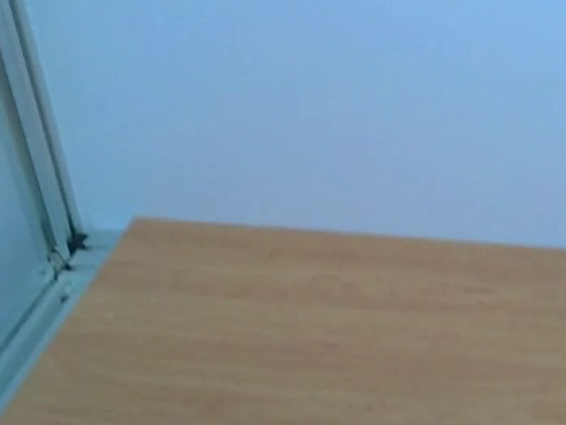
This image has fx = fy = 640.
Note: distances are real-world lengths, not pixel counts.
Pixel (x=446, y=140) lies at a distance from pixel (x=107, y=367) of about 293 mm.
From the lens, pixel (x=292, y=356) is about 425 mm away.
The distance separating pixel (x=242, y=331) and pixel (x=292, y=356) is roughly 44 mm.
The range from the camera to pixel (x=28, y=370) is 449 mm.
